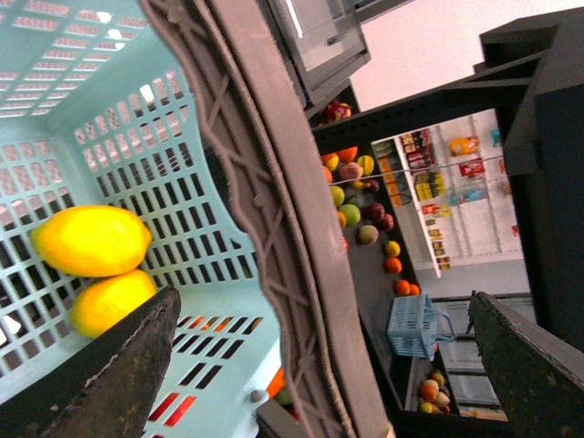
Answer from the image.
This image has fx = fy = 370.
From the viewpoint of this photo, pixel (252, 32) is 0.089 m away.
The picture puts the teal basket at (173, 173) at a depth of 0.326 m.
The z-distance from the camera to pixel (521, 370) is 0.082 m.
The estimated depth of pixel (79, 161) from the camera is 0.350 m.
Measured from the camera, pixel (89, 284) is 0.343 m away.
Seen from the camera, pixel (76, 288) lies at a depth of 0.342 m.
